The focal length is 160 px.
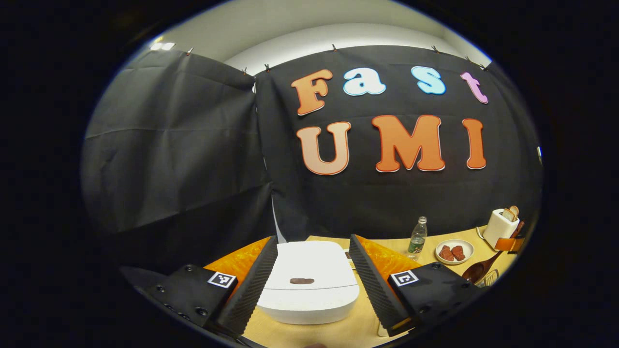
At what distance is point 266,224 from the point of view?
1.035m

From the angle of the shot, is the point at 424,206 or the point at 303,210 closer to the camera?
the point at 424,206

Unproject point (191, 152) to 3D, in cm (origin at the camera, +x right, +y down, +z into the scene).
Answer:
(-52.6, -11.9, 53.2)

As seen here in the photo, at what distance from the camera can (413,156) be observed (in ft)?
1.994

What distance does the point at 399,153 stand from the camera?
0.642 m

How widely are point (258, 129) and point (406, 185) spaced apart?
39.99 inches

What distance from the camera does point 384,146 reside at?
672 mm

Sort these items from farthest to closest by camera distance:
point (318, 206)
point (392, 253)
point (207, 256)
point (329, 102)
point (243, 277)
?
point (318, 206)
point (329, 102)
point (207, 256)
point (392, 253)
point (243, 277)

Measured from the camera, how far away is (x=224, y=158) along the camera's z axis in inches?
28.46

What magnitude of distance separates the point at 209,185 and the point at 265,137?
56.4 centimetres

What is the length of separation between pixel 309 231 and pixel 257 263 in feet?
3.453

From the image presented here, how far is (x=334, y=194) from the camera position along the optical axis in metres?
0.862

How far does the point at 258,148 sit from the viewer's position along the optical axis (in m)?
1.013

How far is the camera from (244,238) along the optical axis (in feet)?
2.683

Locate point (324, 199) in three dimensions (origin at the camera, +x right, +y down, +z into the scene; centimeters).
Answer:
(8.2, 15.7, 90.4)

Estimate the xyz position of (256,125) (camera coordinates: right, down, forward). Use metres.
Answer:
(-0.386, -0.412, 1.007)

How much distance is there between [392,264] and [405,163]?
69.3cm

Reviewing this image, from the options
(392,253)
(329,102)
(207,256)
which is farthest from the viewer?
(329,102)

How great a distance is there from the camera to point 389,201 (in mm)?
702

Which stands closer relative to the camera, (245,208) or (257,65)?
(245,208)

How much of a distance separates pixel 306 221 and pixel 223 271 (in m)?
1.062

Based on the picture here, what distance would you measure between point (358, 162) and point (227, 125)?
2.493 feet

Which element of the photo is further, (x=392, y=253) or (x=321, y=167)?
(x=321, y=167)
